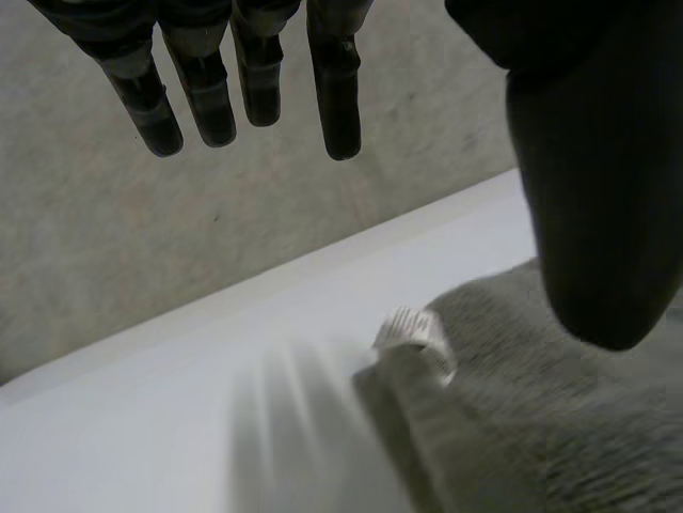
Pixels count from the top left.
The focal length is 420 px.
(1) In terms of distance from the camera, does the surface at (131, 207) exceed the surface at (401, 267)? Write 1 for yes and 0 for no.
Solution: 1
(2) In terms of distance from the camera, does the surface at (343, 335) exceed the surface at (56, 250)? Write 1 for yes and 0 for no.
Solution: 0
(3) In terms of distance from the camera, does the surface at (449, 239) exceed the surface at (326, 186)? Write 1 for yes and 0 for no.
Solution: 0
(4) Estimate the distance from the camera to the surface at (36, 368).
Solution: That's 22.8 in.
(5) Distance of the surface at (56, 250) relative to the surface at (401, 267)?
Solution: Approximately 18.2 in.
